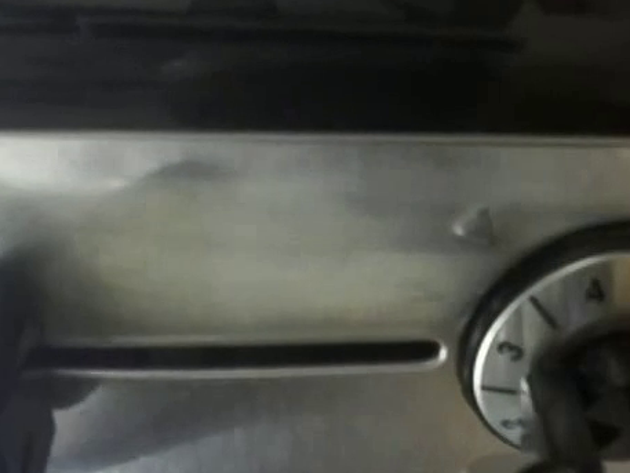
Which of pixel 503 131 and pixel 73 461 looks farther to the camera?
pixel 73 461

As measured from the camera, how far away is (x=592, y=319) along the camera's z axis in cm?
15.4

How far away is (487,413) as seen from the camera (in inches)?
6.43

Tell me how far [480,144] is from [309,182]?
0.025m

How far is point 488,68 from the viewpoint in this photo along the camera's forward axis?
0.140 metres

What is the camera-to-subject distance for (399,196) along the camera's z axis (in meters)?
0.147

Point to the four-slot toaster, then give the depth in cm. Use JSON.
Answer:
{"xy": [262, 232], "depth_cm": 14.9}

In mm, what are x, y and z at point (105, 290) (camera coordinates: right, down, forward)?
(-30, 8, 154)

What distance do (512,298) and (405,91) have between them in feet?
0.120

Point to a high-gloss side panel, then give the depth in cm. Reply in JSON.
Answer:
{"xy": [233, 25], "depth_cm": 13.7}

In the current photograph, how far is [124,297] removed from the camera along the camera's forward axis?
0.155 m

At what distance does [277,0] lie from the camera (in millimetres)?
137

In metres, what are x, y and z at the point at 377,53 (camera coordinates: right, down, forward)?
(0.009, -0.025, 0.139)

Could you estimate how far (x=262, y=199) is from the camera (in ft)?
0.480

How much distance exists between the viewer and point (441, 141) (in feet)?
0.468

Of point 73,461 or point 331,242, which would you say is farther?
point 73,461

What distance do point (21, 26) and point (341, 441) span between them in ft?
0.271

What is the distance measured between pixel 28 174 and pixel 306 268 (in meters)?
0.040
